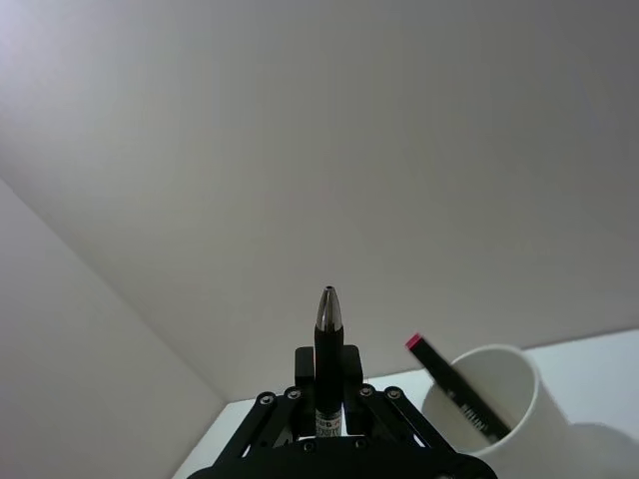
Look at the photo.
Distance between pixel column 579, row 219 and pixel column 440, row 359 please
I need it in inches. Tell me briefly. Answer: Roughly 6.3 inches in a straight line.
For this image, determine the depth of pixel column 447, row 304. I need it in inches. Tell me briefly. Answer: About 16.9 inches from the camera.
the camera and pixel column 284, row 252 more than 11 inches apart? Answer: yes
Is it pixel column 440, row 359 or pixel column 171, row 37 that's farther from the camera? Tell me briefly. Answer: Pixel column 171, row 37 sits farther back.
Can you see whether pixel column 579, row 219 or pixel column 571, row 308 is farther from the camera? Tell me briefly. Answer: Pixel column 571, row 308.
